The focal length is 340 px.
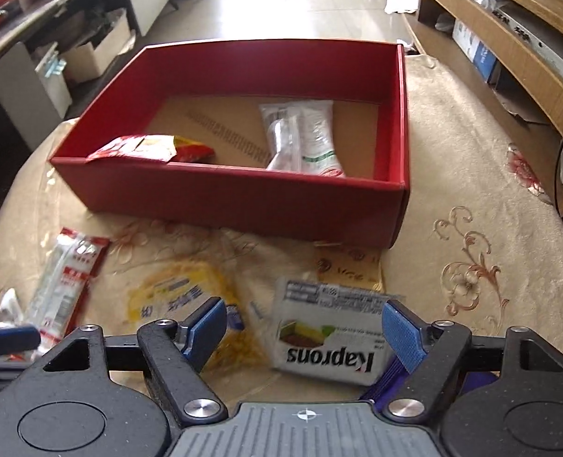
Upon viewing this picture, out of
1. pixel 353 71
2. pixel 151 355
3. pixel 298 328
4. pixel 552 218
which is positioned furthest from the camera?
pixel 353 71

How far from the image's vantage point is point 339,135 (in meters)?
0.301

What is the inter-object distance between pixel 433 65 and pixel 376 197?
0.276m

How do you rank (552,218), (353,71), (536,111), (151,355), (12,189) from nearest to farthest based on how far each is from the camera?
(151,355) → (552,218) → (353,71) → (12,189) → (536,111)

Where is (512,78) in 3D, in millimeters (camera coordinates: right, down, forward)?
(466, -311, 542)

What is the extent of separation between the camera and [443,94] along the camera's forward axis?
328mm

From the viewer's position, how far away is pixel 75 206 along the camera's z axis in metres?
0.300

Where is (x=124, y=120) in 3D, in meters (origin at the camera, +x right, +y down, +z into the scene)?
(-0.165, -0.111, 0.321)

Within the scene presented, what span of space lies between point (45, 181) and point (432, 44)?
0.828 meters

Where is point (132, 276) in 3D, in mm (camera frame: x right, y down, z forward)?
(-117, 37, 252)

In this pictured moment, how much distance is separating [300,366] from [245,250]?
9.7cm

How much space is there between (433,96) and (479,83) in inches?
15.73

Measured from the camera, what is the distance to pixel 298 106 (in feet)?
0.990

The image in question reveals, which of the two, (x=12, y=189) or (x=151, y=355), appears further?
(x=12, y=189)

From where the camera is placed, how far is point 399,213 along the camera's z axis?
0.197 meters

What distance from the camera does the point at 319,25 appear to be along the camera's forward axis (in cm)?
105.0

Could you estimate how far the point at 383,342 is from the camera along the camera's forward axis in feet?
0.613

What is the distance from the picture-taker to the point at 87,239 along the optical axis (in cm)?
27.2

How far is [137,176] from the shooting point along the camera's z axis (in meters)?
0.226

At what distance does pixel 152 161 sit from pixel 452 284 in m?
0.221

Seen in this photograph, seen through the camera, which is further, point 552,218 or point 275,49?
point 275,49

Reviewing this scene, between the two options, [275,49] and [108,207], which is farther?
[275,49]

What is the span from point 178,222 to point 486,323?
0.801 ft
